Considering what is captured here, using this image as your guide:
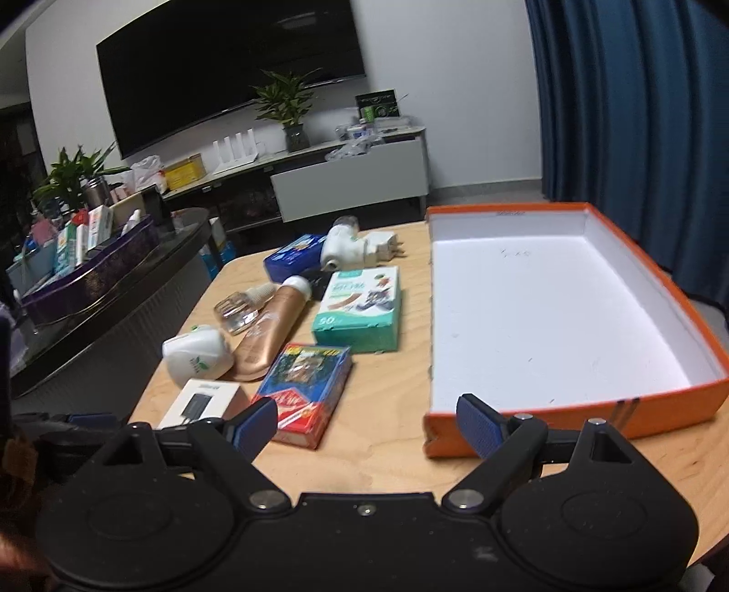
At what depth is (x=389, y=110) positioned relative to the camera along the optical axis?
1.375 metres

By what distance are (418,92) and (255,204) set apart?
3.194 ft

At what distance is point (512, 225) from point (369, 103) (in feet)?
4.341

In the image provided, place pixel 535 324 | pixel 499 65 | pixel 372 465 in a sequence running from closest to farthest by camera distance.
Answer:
pixel 372 465
pixel 535 324
pixel 499 65

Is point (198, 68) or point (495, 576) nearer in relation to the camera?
point (495, 576)

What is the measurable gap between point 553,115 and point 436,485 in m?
1.754

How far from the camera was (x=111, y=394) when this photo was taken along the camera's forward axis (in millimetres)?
431

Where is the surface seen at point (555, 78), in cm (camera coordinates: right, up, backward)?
(87.2, 112.4, -109.1)

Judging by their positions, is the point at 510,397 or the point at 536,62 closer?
the point at 510,397

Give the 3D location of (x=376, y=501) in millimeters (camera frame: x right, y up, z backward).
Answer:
(2, -33, -56)

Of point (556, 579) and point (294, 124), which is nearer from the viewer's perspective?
point (556, 579)

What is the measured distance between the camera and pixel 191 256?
1.693 feet

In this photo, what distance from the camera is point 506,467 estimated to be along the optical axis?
67mm

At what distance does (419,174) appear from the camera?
1234mm

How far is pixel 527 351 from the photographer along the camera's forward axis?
24.5 cm

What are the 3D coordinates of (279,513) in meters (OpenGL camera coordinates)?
(-0.016, -0.035, -0.053)

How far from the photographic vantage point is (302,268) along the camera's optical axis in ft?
1.348

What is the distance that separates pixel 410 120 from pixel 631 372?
4.986ft

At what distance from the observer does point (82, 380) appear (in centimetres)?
38.6

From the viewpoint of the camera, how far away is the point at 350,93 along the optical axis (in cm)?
139.7

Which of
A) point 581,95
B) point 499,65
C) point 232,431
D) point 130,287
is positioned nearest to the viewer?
point 232,431

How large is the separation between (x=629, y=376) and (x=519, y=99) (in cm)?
177.9

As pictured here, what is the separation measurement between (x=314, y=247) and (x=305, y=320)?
4.83 inches
